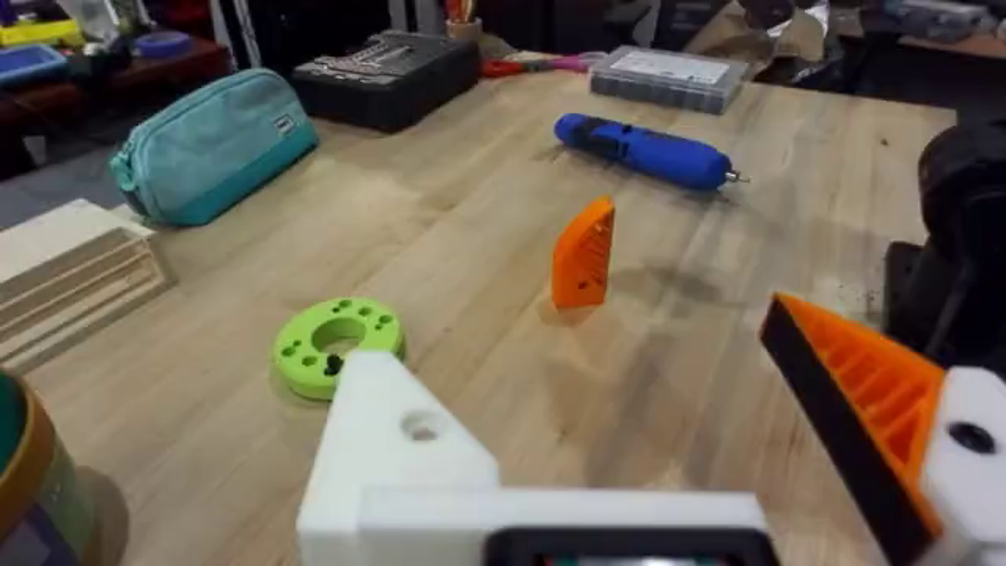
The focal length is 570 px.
[request] Looking at the screwdriver at x=679, y=159, how wide is it?
[reply] My estimate is 1.8 inches.
[request] How long is the screwdriver at x=679, y=159 from one end to the other?
[reply] That's around 8.5 inches.
[request] At what distance from the camera does the screwdriver at x=679, y=159 appear?
[reply] 22.8 inches or so.
